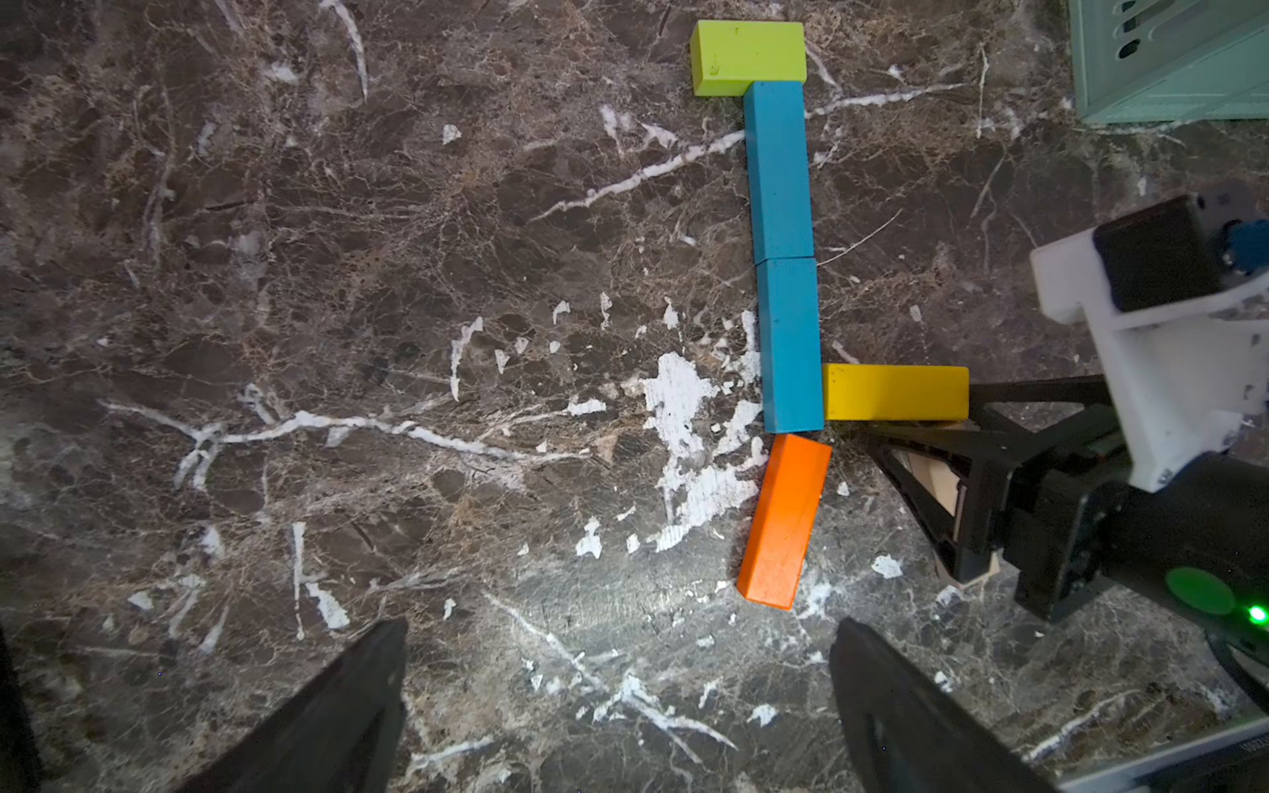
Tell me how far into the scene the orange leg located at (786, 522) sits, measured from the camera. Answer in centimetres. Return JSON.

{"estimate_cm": 25.0}

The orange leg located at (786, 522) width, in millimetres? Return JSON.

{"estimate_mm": 34}

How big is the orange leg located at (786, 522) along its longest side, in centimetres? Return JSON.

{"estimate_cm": 9.1}

